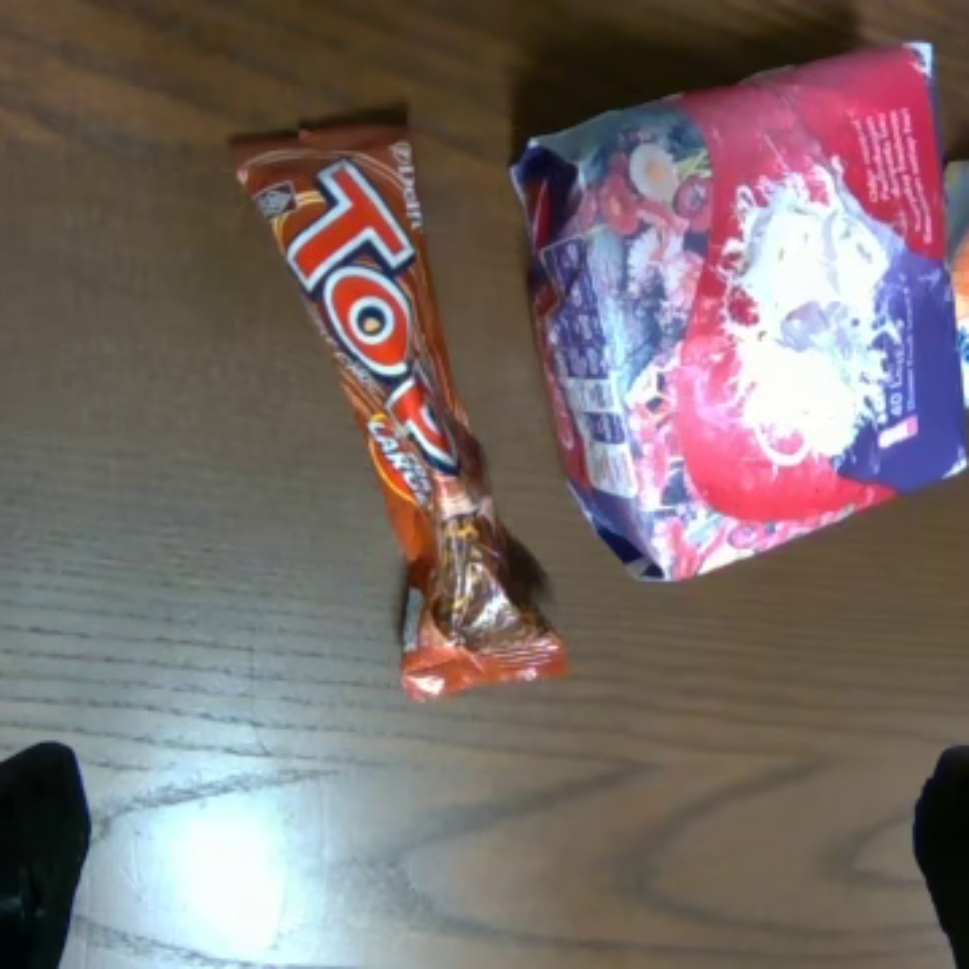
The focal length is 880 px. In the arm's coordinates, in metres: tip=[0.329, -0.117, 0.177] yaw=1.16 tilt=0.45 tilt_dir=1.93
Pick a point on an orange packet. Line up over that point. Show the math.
Orange packet: at (327, 178)
Spot straight below the gripper: (301, 506)
Offset right in the picture ≈ 0.006 m
Offset up in the picture ≈ 0.093 m
Picture right, in the arm's axes = (cos(yaw), sin(yaw)) = (cos(1.16), sin(1.16)) = (0.399, 0.917)
Picture up, in the arm's axes = (-sin(yaw), cos(yaw)) = (-0.917, 0.399)
Move = offset right · picture right + offset up · picture up = 0.006 · (0.399, 0.917) + 0.093 · (-0.917, 0.399) = (-0.083, 0.043) m
Goal = tip + move = (0.329, -0.117) + (-0.083, 0.043) = (0.246, -0.074) m
Distance to move = √((-0.083)² + 0.043²) = 0.093 m
Lined up already (within 0.02 m)? 0.093 ≥ 0.02, so no
